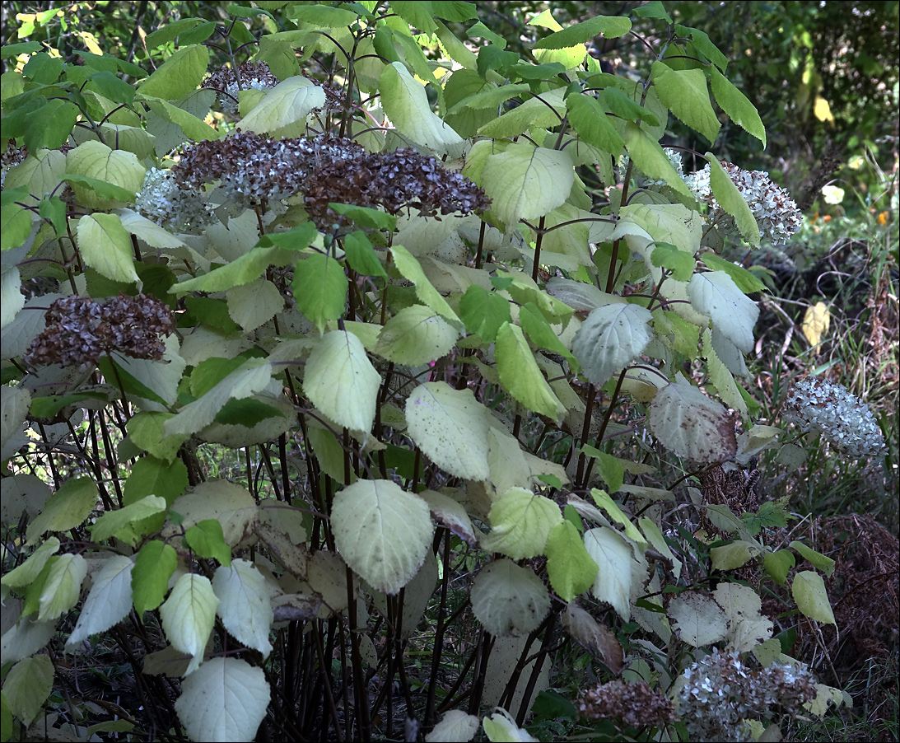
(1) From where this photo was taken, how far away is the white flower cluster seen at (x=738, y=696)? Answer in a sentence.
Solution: The range from the camera to the white flower cluster seen at (x=738, y=696) is 140.0 cm.
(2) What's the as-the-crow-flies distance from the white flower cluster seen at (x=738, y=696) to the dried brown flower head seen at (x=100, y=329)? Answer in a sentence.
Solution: The Euclidean distance from the white flower cluster seen at (x=738, y=696) to the dried brown flower head seen at (x=100, y=329) measures 72.7 cm.
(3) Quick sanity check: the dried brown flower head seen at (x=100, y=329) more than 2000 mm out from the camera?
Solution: No
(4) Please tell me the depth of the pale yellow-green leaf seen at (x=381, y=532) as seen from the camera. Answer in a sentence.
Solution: The pale yellow-green leaf seen at (x=381, y=532) lies at roughly 121.5 cm from the camera.
